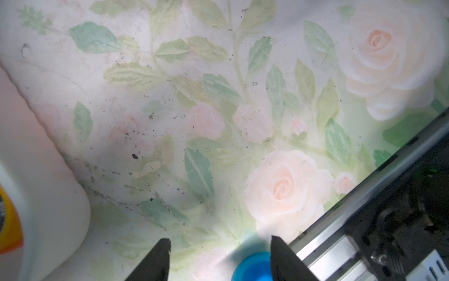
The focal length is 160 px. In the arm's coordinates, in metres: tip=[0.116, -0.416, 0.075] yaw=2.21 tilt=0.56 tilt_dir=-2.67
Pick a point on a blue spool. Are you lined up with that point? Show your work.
Blue spool: pixel (253, 269)
Where the gripper would land: (212, 208)
Offset right in the picture ≈ 0.037 m
Offset up in the picture ≈ -0.050 m
Picture right, in the arm's axes = (cos(yaw), sin(yaw)) = (cos(2.21), sin(2.21)) = (-0.597, 0.803)
Picture up, in the arm's axes = (-sin(yaw), cos(yaw)) = (-0.803, -0.597)
Move = offset right · picture right + offset up · picture up = 0.037 · (-0.597, 0.803) + (-0.050) · (-0.803, -0.597) = (0.018, 0.060) m
New position = tip + move = (0.116, -0.416) + (0.018, 0.060) = (0.134, -0.356) m
Distance to move = √(0.018² + 0.060²) = 0.063 m
Lined up (within 0.02 m)? 0.063 ≥ 0.02, so no
